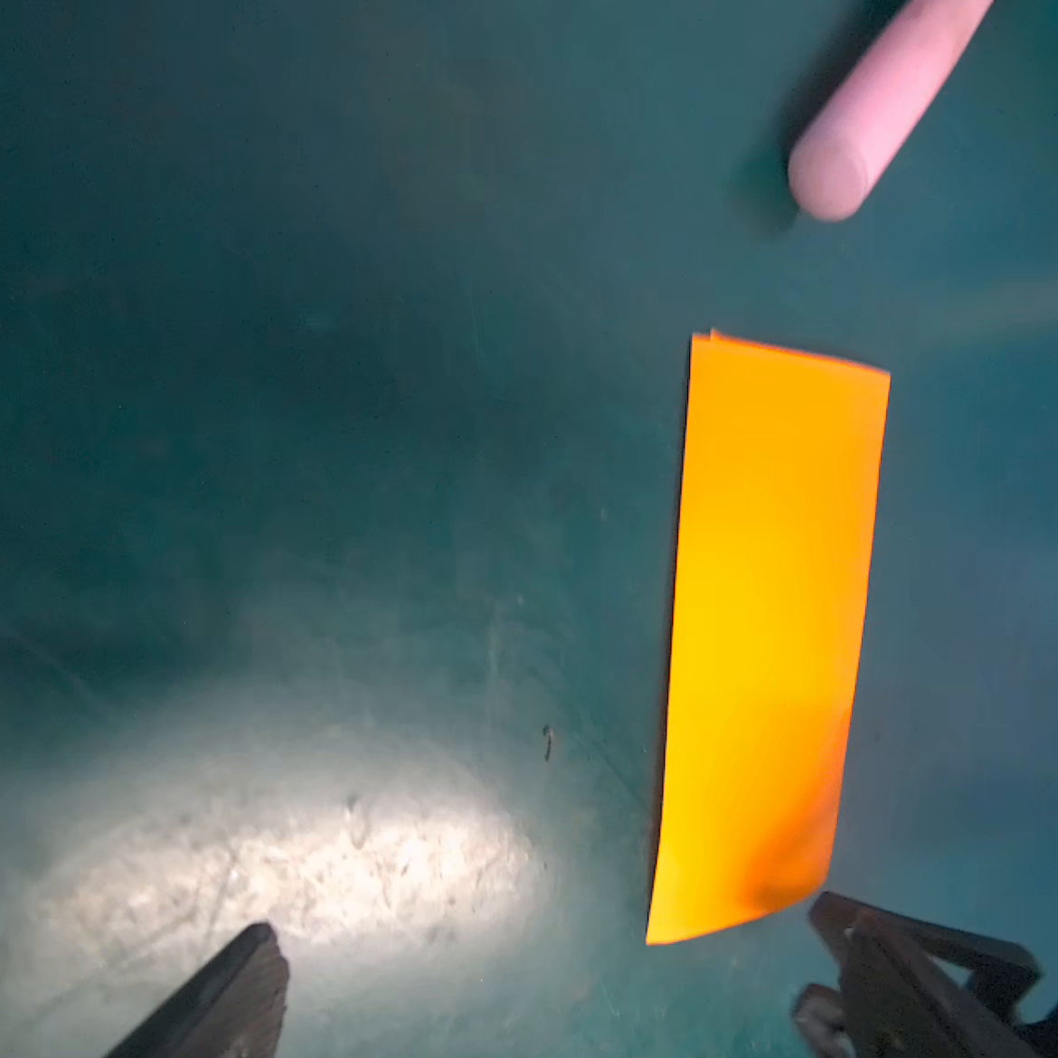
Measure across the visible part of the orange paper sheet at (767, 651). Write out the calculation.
Real size: about 21.0 cm
Edges: (747, 921), (791, 352)
Size in pixels = sqrt((791 - 747)^2 + (921 - 352)^2) = 571 px
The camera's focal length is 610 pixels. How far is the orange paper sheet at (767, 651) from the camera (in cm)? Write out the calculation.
Distance = focal length * real size / size in pixels = 610 * 21.0 / 571 = 22.4 cm
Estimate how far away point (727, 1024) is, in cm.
26.1
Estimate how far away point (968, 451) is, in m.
0.281
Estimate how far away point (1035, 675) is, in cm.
37.1
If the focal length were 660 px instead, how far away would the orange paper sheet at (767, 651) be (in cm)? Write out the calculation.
Distance = focal length * real size / size in pixels = 660 * 21.0 / 571 = 24.3 cm
